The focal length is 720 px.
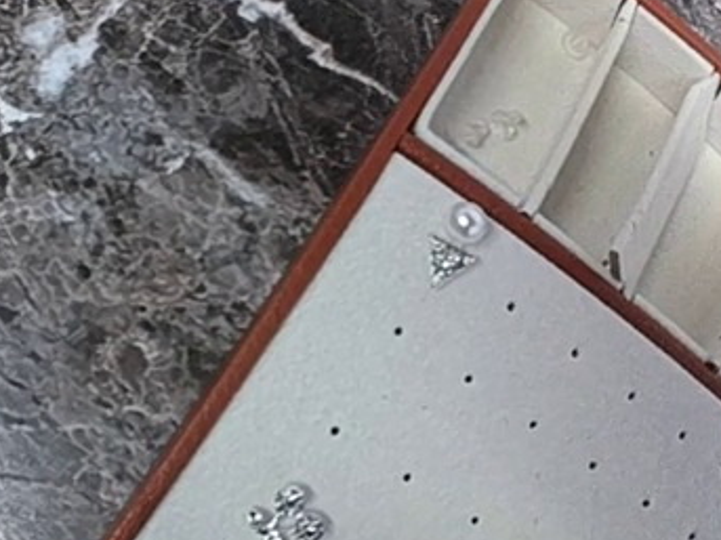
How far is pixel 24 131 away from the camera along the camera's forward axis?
0.128 meters

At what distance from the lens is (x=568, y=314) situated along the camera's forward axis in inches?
4.82

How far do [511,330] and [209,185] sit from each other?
0.062 m

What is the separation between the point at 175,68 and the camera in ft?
0.445

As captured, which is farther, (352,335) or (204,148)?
(204,148)

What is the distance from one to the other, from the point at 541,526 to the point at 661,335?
4.1 centimetres

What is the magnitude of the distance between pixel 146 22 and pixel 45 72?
0.023m

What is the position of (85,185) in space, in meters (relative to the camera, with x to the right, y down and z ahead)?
(-0.052, -0.016, 0.129)

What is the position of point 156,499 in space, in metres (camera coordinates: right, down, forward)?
(-0.031, 0.036, 0.105)

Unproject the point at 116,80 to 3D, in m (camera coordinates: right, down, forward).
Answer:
(-0.047, -0.038, 0.133)

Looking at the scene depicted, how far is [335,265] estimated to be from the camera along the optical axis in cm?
11.5

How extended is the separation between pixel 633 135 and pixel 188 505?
0.395 feet

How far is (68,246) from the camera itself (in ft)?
0.417

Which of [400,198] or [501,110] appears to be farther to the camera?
[501,110]

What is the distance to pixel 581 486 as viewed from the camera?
4.71 inches

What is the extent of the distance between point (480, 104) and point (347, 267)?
0.053 m

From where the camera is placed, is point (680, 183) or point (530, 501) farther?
point (680, 183)

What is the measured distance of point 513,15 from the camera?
0.150 m

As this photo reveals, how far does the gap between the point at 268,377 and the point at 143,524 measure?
3.1cm

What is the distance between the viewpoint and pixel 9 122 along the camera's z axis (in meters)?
0.127

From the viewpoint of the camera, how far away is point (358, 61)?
144mm
